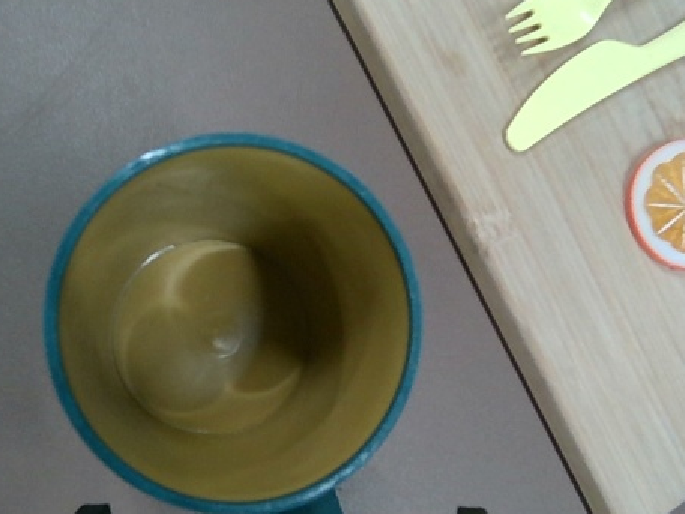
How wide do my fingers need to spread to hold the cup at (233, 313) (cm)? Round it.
8
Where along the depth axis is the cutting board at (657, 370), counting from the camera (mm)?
245
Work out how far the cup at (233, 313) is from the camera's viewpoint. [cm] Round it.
21
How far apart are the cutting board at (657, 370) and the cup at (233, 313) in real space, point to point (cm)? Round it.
18
